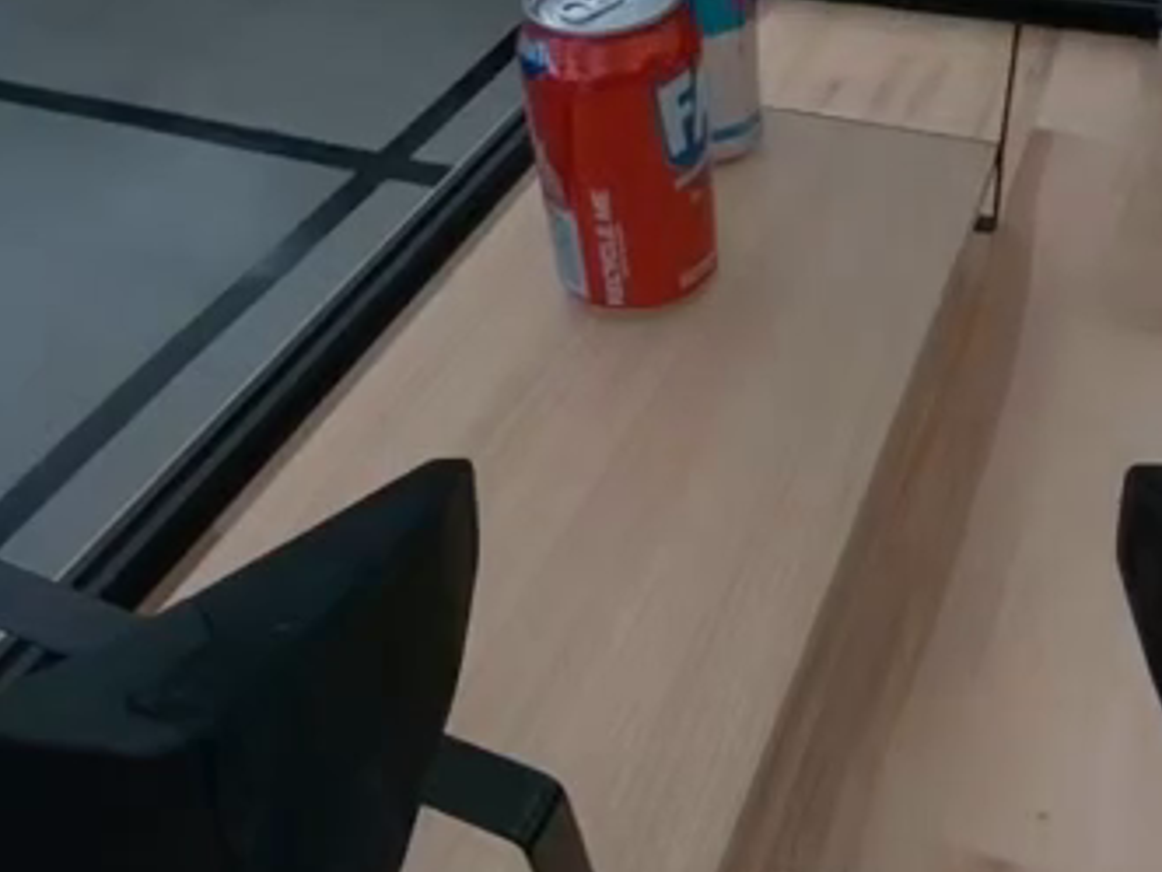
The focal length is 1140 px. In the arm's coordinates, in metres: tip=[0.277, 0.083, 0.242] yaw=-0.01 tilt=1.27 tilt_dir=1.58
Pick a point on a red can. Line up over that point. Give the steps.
Red can: pixel (603, 43)
Spot straight below the gripper: below the picture
Error right in the picture ~ -0.055 m
Error up in the picture ~ 0.278 m
Picture right, in the arm's axes = (cos(yaw), sin(yaw)) = (cos(-0.01), sin(-0.01)) = (1.000, -0.010)
Picture up, in the arm's axes = (-sin(yaw), cos(yaw)) = (0.010, 1.000)
Move = error right * picture right + error up * picture up = -0.055 * (1.000, -0.010) + 0.278 * (0.010, 1.000) = (-0.052, 0.279) m
Target = tip + move = (0.277, 0.083) + (-0.052, 0.279) = (0.225, 0.362) m
Length of the move = sqrt((-0.052)**2 + 0.279**2) = 0.284 m
Lined up already (within 0.02 m)? 0.284 >= 0.02, so no
